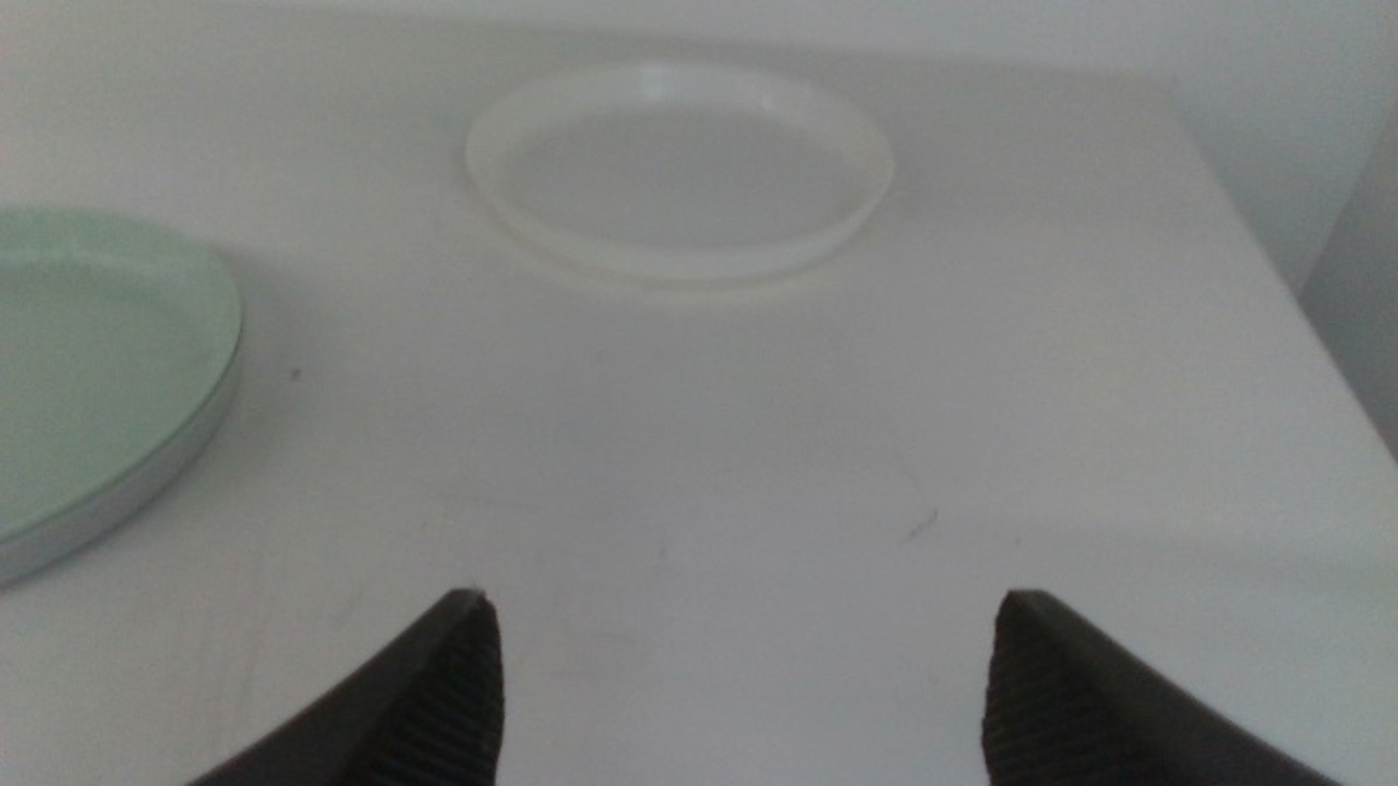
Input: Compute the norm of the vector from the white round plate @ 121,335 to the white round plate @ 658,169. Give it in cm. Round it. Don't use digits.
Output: Twenty-three centimetres.
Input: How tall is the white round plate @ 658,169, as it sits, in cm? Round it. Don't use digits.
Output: Two centimetres.
